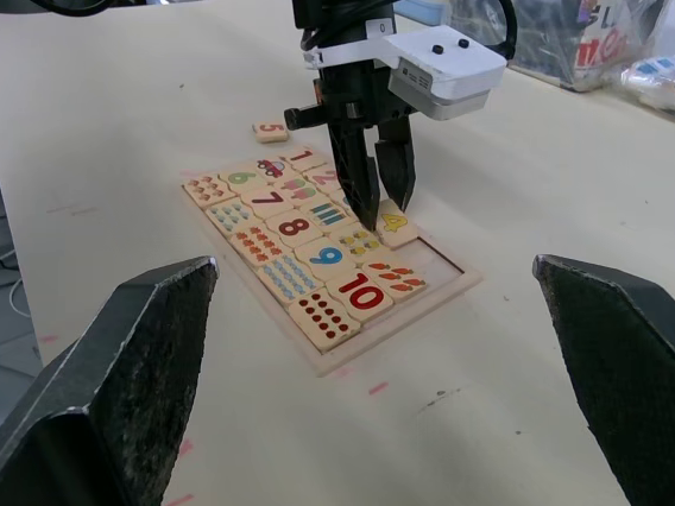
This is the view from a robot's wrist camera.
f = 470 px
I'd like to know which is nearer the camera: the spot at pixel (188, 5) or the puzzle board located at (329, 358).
The puzzle board located at (329, 358).
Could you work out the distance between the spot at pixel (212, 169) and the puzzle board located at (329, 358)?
8.0 inches.
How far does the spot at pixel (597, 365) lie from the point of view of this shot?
3.2 inches.
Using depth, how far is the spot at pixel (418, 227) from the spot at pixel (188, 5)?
25.0 inches.
